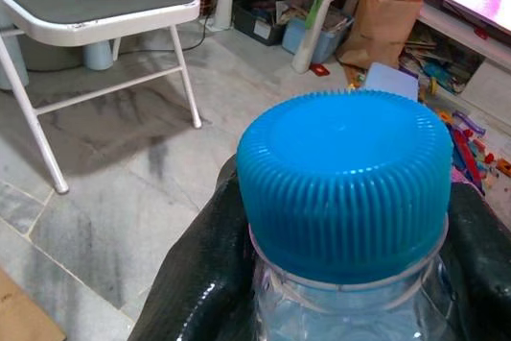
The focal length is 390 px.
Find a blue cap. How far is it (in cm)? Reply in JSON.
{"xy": [331, 150], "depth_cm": 6.0}
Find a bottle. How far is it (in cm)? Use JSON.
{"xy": [350, 280], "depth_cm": 5.9}
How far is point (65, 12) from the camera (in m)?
0.74
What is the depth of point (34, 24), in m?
0.69
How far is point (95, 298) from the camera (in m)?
0.78
